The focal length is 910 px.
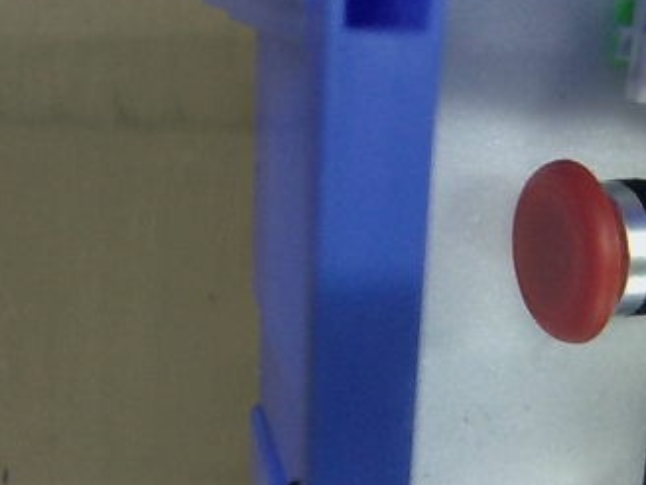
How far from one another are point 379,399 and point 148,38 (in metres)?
0.219

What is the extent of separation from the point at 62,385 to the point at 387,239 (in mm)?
252

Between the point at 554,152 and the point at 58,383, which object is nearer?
the point at 554,152

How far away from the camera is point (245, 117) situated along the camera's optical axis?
0.988 ft

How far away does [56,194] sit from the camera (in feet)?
0.981

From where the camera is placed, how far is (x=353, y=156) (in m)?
0.087

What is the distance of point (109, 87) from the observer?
29.2cm

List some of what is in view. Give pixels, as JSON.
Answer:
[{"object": "red push-button", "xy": [572, 253]}]

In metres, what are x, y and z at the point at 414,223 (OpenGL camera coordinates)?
(0.009, 0.002, -0.090)

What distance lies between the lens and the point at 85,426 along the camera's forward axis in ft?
1.057

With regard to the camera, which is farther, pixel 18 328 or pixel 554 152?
pixel 18 328

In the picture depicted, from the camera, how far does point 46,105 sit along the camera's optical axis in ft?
0.955

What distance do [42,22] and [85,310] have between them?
0.320 ft

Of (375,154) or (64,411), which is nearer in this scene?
(375,154)

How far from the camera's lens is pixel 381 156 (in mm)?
88

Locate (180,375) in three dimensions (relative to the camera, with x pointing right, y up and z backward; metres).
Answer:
(-0.050, -0.047, -0.321)

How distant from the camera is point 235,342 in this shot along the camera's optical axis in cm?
32.1
